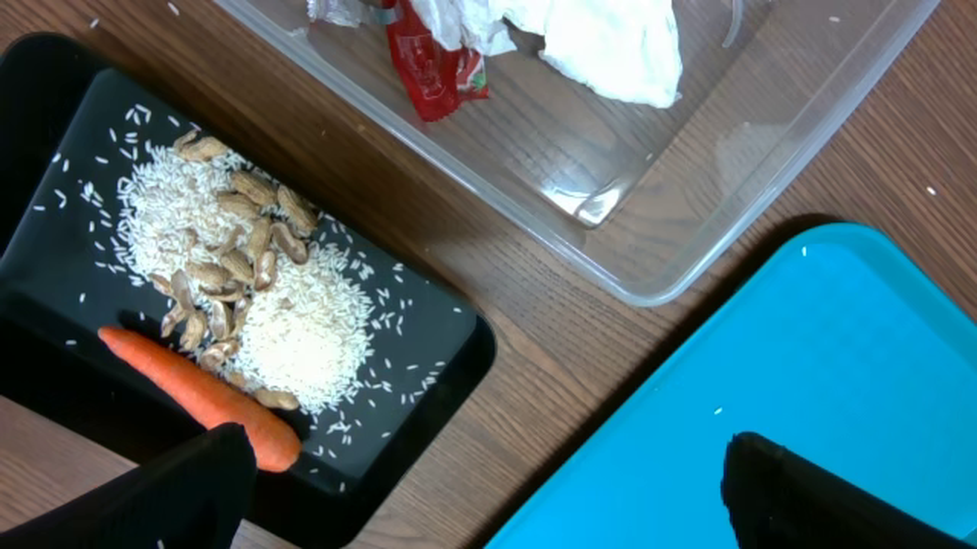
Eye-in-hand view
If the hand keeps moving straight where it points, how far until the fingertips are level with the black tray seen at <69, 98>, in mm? 200 millimeters
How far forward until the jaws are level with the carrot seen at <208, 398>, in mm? 159 millimeters
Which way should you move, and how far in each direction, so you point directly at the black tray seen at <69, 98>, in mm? Left: 220 millimeters; up: 42 millimeters
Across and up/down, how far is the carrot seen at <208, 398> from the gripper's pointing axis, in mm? Left: 167 millimeters; down: 122 millimeters
